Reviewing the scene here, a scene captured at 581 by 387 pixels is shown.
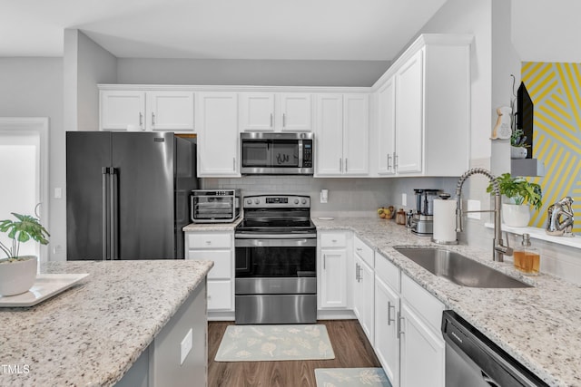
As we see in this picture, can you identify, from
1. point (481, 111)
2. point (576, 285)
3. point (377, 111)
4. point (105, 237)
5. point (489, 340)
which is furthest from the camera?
point (377, 111)

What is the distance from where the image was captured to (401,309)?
66.2 inches

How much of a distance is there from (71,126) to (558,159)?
4051 millimetres

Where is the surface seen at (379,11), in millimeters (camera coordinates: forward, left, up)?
(2562, -737, 1520)

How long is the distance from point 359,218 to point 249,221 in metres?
1.25

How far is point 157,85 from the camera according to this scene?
312 centimetres

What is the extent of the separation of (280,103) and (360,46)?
3.39 ft

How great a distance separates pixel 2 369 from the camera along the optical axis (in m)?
0.64

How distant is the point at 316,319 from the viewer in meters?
2.92

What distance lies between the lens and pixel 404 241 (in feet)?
7.13

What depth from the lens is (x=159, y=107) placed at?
10.4 feet

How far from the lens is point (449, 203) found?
6.68ft

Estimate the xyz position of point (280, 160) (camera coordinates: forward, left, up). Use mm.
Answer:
(3150, 98, 335)

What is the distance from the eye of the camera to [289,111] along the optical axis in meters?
3.21

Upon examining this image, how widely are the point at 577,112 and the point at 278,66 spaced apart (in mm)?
2749

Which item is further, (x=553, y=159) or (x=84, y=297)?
(x=553, y=159)

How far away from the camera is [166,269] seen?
141 cm

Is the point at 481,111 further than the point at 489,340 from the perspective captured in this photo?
Yes

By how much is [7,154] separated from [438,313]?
4690 mm

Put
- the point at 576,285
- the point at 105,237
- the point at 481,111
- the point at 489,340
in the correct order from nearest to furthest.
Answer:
the point at 489,340
the point at 576,285
the point at 481,111
the point at 105,237

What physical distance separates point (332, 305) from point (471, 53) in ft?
7.65

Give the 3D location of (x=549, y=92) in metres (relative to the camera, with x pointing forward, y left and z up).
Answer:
(2.30, -1.94, 0.75)

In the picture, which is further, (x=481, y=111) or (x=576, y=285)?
(x=481, y=111)
